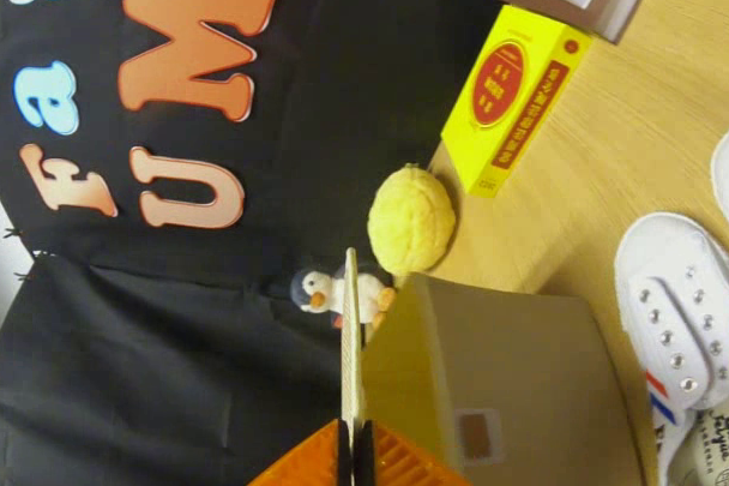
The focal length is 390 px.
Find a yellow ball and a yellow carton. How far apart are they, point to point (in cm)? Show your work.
Yellow ball: pixel (411, 220), depth ≈ 57.2 cm
Yellow carton: pixel (513, 96), depth ≈ 40.9 cm
Difference across the image ≈ 19.2 cm
Depth difference = 57.2 - 40.9 = 16.3 cm
Straight-line distance = √(difference across the image² + depth difference²) = √(19.2² + 16.3²) = 25.2 cm
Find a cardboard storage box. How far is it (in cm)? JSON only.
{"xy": [519, 390], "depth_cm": 20.9}
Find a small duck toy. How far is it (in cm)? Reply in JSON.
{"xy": [327, 292], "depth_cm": 81.1}
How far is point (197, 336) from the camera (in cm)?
120.6
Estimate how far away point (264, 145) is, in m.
0.855
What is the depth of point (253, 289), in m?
1.294
